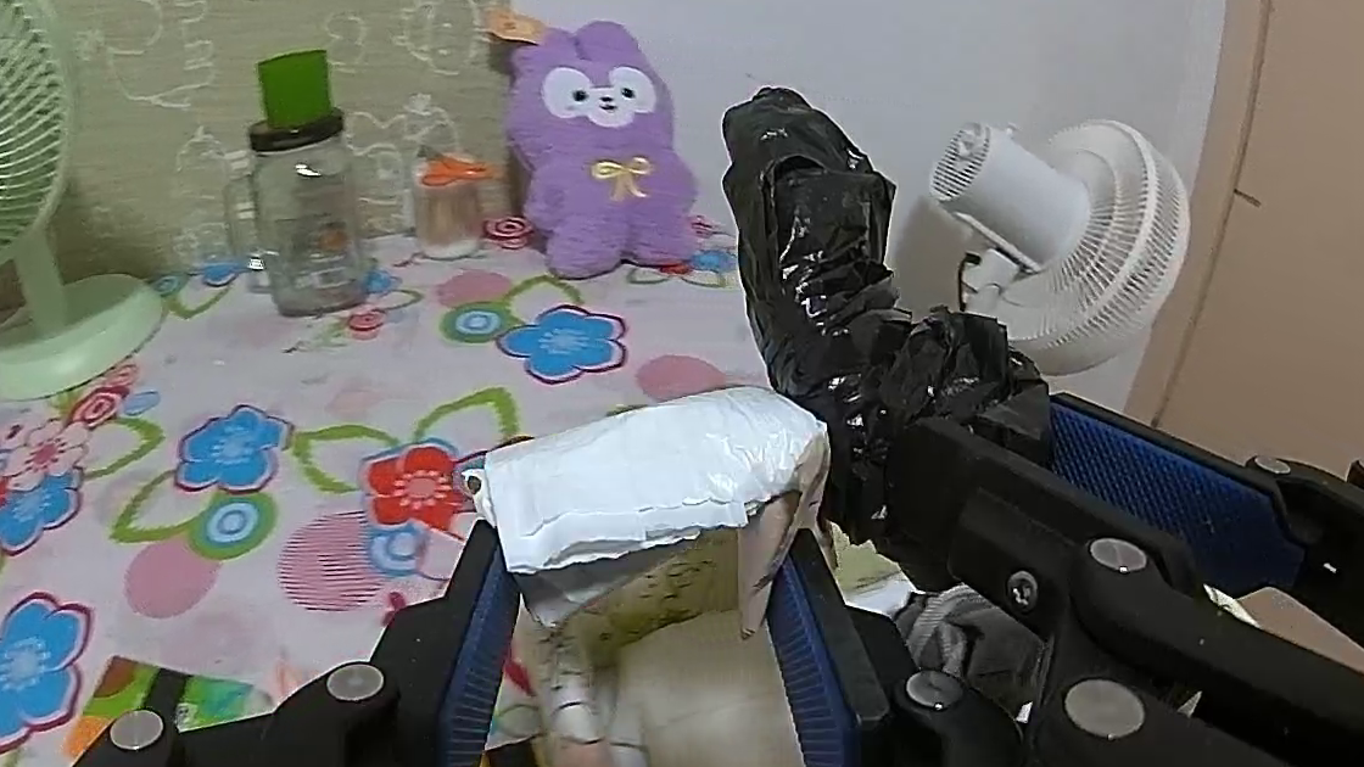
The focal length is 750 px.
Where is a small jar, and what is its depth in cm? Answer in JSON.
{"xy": [313, 259], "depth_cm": 49.2}
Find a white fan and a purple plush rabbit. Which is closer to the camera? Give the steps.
White fan: at (1085, 220), depth: about 65.5 cm
Purple plush rabbit: at (591, 122), depth: about 55.4 cm
Depths: 55.4 < 65.5
Answer: purple plush rabbit
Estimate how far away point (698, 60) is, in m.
0.668
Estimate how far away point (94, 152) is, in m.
0.516
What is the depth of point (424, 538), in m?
0.334
